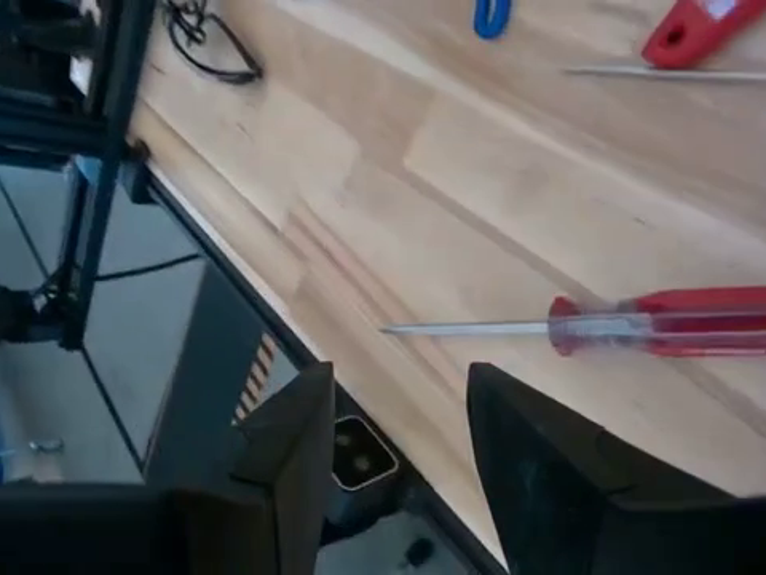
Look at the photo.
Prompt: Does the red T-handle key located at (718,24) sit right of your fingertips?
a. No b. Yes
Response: b. Yes

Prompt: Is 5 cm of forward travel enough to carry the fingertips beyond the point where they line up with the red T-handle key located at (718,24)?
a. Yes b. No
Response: b. No

